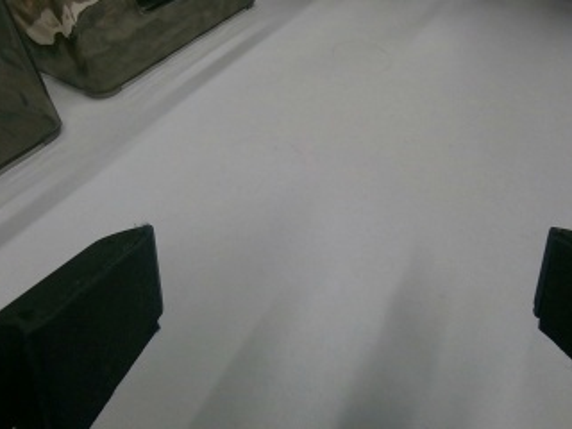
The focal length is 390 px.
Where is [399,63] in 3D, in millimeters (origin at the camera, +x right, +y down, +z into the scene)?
(76, -101, 253)

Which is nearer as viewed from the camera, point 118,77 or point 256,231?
point 256,231

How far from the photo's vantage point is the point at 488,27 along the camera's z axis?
0.30 meters

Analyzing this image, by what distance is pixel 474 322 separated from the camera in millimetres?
143

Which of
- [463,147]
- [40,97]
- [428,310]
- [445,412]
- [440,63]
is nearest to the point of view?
[445,412]

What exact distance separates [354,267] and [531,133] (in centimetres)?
14.9

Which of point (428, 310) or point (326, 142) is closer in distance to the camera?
point (428, 310)

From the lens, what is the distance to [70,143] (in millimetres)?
187

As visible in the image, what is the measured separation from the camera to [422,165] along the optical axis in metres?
0.19

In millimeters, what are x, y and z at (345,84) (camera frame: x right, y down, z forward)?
(37, -78, 233)

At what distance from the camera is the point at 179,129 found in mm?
198

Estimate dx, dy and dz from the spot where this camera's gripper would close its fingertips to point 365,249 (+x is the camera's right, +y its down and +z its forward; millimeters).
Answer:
(16, 7, 48)

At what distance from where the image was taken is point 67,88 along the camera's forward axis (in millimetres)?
210

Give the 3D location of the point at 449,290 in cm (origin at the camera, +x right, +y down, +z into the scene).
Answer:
(6.5, 3.0, 15.1)

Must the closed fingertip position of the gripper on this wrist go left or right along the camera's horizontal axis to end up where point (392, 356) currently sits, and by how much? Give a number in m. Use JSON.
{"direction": "right", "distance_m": 0.020}

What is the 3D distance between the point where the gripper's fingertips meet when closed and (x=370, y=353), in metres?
0.05

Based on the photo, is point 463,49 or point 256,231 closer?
point 256,231

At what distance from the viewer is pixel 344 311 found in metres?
0.14

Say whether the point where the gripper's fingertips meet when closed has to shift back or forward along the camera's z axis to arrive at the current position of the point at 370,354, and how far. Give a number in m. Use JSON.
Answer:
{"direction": "forward", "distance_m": 0.021}

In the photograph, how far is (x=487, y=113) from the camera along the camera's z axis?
226 millimetres

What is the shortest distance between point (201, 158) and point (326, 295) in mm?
89

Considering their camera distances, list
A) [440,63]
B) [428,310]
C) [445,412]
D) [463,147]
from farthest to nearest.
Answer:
[440,63] > [463,147] > [428,310] > [445,412]

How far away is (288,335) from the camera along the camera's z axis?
136 mm

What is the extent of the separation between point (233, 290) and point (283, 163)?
7.0cm

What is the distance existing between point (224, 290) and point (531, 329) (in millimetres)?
118

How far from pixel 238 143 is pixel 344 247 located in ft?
0.25

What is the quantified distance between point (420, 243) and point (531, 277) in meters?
0.05
